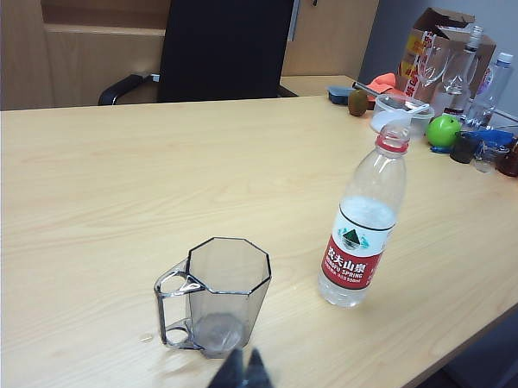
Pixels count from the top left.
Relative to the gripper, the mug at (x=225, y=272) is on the left.
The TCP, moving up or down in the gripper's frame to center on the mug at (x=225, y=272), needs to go 174 millimetres down.
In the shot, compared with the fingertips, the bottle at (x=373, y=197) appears higher.
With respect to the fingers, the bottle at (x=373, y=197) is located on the right.
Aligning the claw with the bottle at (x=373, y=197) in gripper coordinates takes 99 millimetres to the right and 107 millimetres down.
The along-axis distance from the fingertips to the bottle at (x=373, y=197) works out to 294 millimetres.
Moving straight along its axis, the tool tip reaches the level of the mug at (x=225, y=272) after 255 millimetres.
